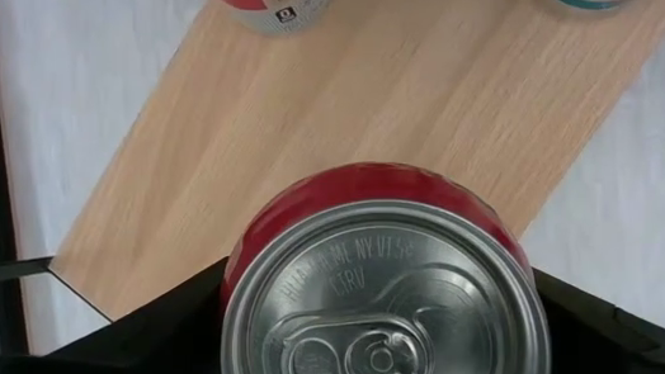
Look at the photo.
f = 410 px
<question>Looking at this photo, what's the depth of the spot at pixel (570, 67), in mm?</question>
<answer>177</answer>
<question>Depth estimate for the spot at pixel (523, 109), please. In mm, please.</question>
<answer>180</answer>
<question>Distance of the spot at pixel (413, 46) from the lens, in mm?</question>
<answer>191</answer>
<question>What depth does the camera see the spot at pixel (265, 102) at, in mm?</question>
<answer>201</answer>
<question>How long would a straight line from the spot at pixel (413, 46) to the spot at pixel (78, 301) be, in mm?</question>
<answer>261</answer>
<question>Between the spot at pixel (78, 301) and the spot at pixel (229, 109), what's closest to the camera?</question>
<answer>spot at pixel (229, 109)</answer>
